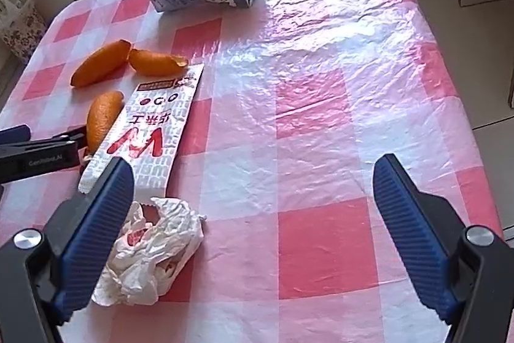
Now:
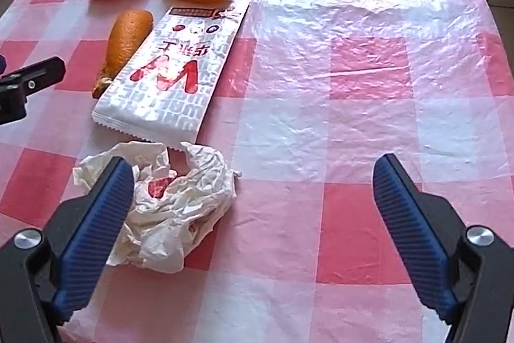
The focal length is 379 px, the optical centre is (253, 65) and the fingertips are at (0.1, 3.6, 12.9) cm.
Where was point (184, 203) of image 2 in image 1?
[152, 245]
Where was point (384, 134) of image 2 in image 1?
[328, 159]
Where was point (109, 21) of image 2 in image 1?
[87, 106]
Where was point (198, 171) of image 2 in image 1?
[165, 219]
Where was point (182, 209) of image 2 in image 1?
[149, 250]
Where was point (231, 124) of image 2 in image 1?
[196, 177]
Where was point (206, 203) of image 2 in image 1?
[171, 243]
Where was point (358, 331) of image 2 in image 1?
[322, 337]
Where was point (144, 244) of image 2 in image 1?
[123, 282]
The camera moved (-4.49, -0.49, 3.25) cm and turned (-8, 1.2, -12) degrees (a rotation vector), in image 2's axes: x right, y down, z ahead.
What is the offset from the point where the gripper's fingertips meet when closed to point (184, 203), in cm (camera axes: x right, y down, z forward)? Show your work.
Same point in image 1: (152, 245)
Lens distortion: too large to triangulate
Depth ≈ 17.4 cm
Right of the camera ≈ -3.4 cm
Down from the camera ≈ 6.7 cm
From the fingertips = (right, down, depth) - fingertips = (-3.4, 6.7, 17.4) - (0.1, 3.6, 12.9) = (-3.5, 3.1, 4.5) cm
Between the fingers? no
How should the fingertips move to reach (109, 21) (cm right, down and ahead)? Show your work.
Same point in image 1: (87, 106)
Lens distortion: too large to triangulate
Depth ≈ 33.3 cm
Right of the camera ≈ -13.5 cm
Down from the camera ≈ -4.1 cm
From the fingertips = (right, down, depth) - fingertips = (-13.5, -4.1, 33.3) - (0.1, 3.6, 12.9) = (-13.6, -7.7, 20.4) cm
Between the fingers? no
